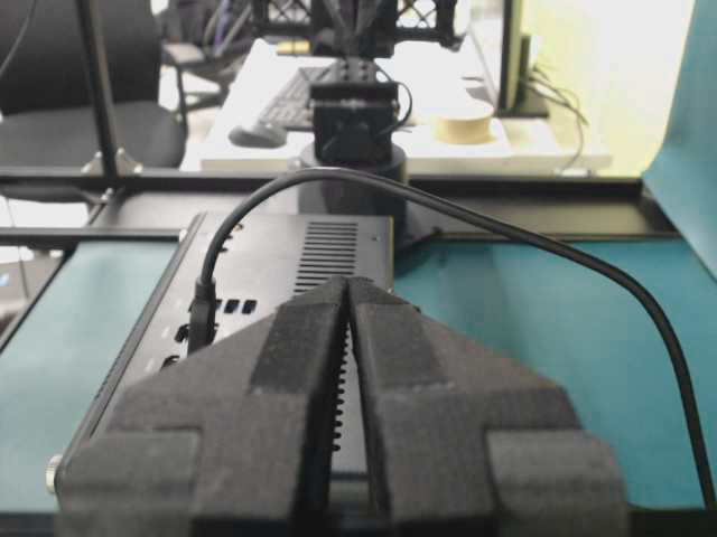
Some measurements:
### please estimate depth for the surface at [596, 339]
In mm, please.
521 millimeters

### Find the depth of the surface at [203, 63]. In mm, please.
2984 millimeters

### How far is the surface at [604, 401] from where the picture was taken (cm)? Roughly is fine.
46 centimeters

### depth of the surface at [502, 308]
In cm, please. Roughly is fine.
55 centimeters

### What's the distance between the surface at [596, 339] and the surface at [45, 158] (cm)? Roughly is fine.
129 centimeters

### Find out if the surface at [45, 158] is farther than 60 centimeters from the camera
Yes

